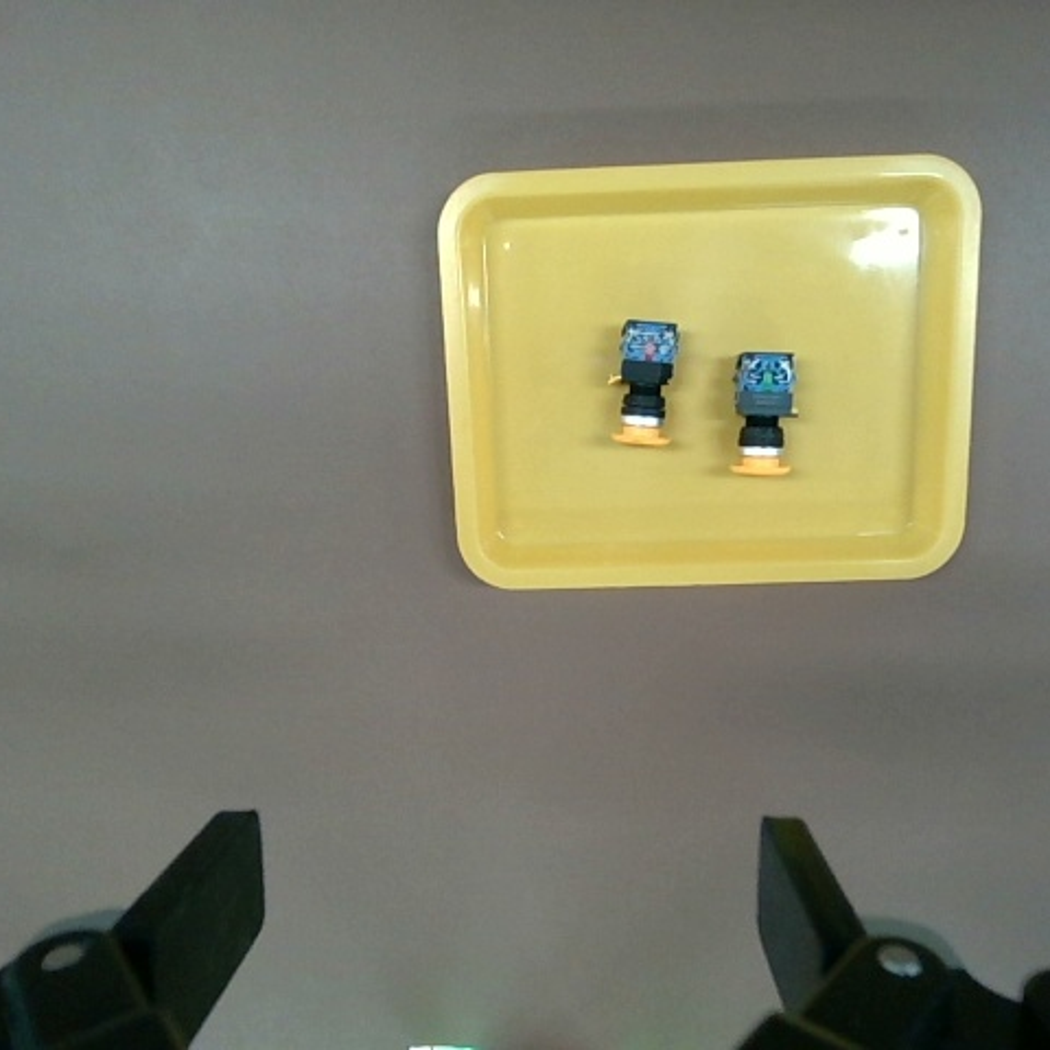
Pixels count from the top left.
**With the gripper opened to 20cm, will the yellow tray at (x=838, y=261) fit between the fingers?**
no

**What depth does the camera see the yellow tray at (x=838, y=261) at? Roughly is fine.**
21in

